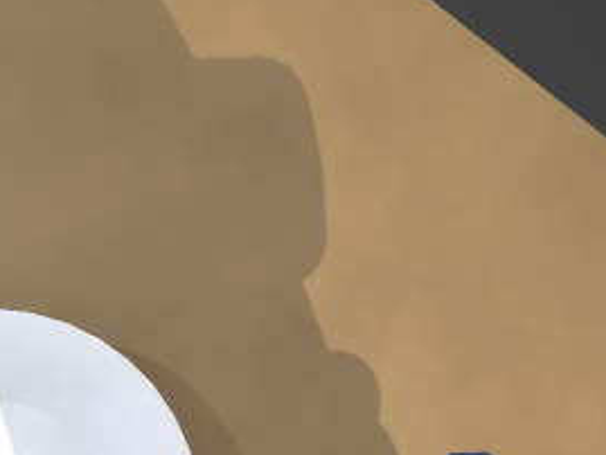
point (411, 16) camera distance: 0.283 m
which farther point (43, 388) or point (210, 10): point (210, 10)
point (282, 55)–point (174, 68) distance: 0.049 m
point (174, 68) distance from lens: 0.239 m
